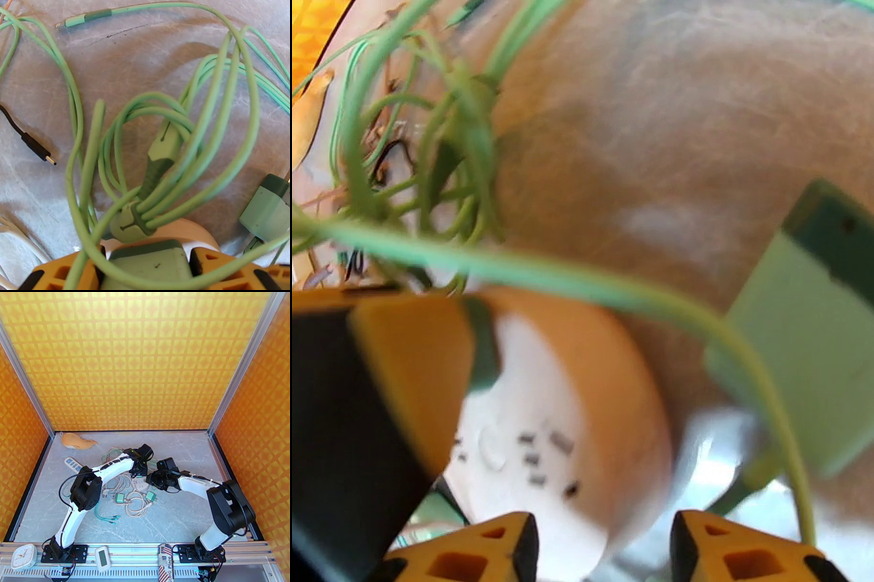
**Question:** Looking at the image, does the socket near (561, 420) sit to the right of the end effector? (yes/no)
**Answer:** no

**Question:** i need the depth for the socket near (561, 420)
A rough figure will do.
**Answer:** about 10 centimetres

